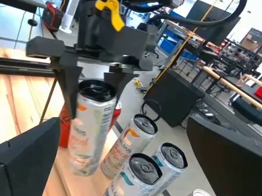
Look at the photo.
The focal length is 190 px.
Along the gripper's forward direction, how far do the fingertips have left to the held can seen at <85, 137>, in centimetres?
Around 13.3 centimeters forward.
What planar nudge makes the fingers point straight at the held can seen at <85, 137>, in centimetres?
The move is 4.1 centimeters left and 10.0 centimeters down.
